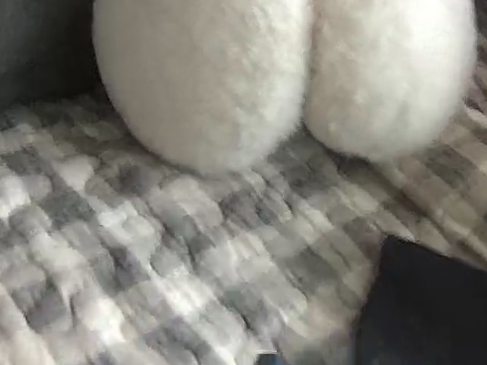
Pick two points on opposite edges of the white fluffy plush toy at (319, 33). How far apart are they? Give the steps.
Physical size ≈ 15.5 cm
Edges: (93, 27), (475, 38)
Size in pixels = √((475 - 93)² + (38 - 27)²) = 382 px
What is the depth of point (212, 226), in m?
0.257
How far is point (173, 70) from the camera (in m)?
0.241
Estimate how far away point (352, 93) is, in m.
0.248
